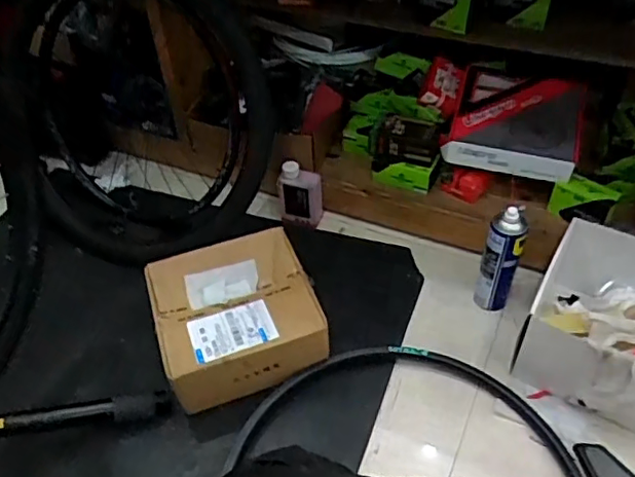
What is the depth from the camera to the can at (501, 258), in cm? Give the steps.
Edge pixels: (514, 204), (486, 310)
Actual size across the view ≈ 20.4 cm
Apparent size = √((514 − 486)² + (310 − 204)²) = 110 px
Focal length ≈ 580 px
Distance from the camera = focal length × actual size / apparent size = 580 × 20.4 / 110 = 107.6 cm
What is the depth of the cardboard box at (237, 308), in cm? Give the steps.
Edge pixels: (160, 359), (321, 305)
Actual size across the view ≈ 30.6 cm
Apparent size = √((321 − 160)² + (359 − 305)²) = 170 px
Distance from the camera = focal length × actual size / apparent size = 580 × 30.6 / 170 = 104.4 cm
